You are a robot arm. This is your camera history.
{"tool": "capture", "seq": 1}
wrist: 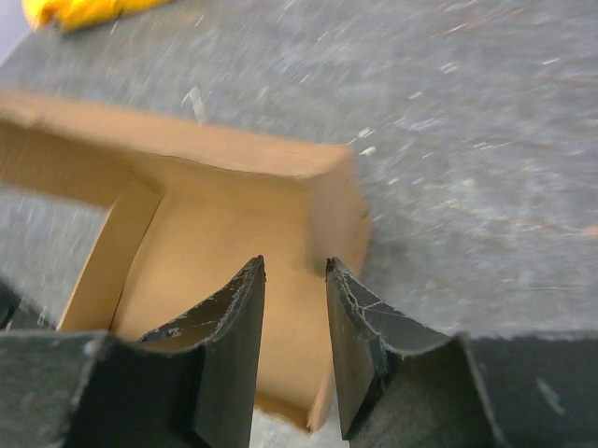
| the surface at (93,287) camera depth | 361 mm. |
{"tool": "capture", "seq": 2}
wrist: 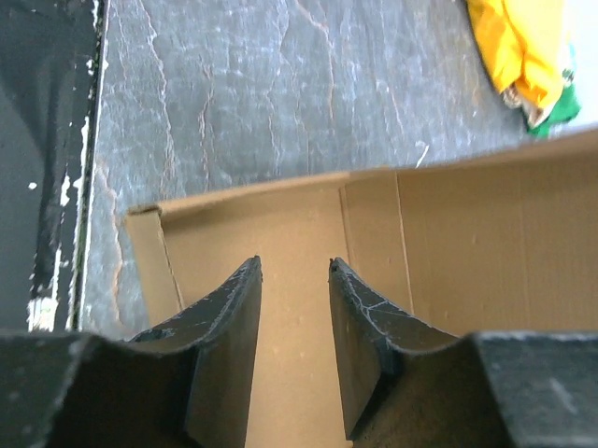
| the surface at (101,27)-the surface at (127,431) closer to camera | The surface at (127,431). |
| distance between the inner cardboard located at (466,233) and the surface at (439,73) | 277 mm. |
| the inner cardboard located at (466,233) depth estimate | 232 mm. |
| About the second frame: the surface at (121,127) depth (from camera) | 219 mm. |
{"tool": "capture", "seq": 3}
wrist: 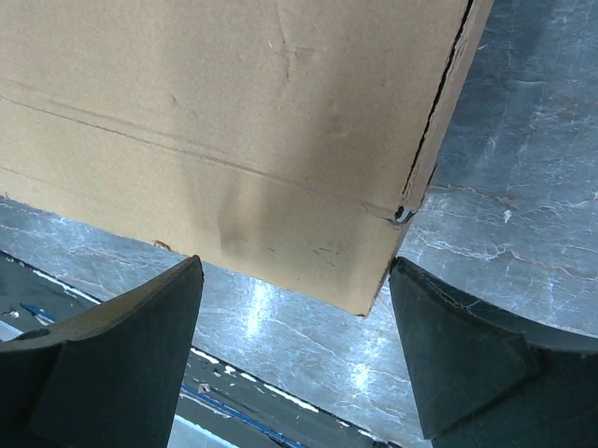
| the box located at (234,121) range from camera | 120 mm. |
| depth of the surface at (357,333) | 234 mm. |
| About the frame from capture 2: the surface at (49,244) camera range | 196 mm. |
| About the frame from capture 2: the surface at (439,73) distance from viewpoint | 429 mm. |
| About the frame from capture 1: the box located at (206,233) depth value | 401 mm. |
